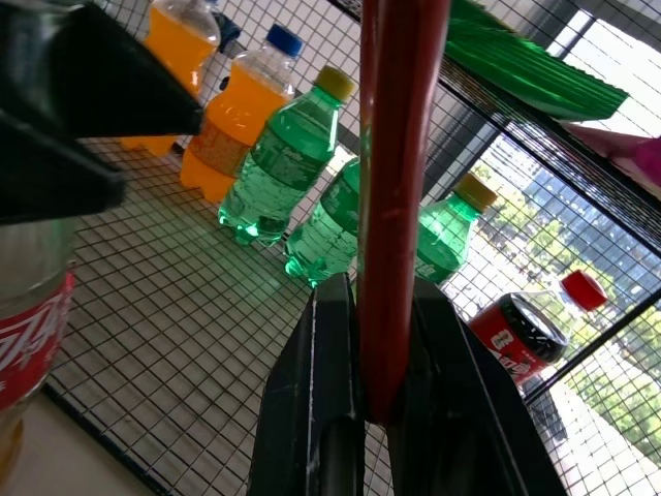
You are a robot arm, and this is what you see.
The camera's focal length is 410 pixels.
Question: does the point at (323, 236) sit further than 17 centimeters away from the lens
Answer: yes

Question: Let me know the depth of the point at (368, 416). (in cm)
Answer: around 6.5 centimeters

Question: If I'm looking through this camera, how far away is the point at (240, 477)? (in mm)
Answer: around 193 millimeters

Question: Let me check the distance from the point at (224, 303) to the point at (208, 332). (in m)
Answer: around 0.033 meters

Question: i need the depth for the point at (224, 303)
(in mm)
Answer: around 284 millimeters

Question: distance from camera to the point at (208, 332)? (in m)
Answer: around 0.254 meters

